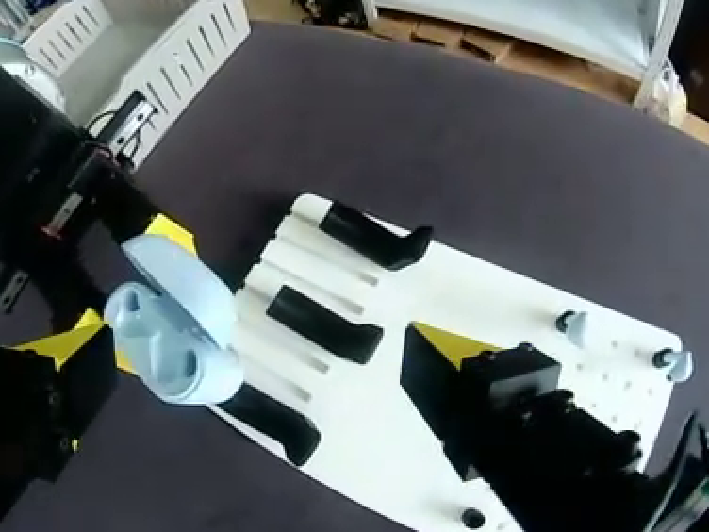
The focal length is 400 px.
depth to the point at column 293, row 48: 35 cm
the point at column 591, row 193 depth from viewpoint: 25 cm
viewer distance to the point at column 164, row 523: 21 cm
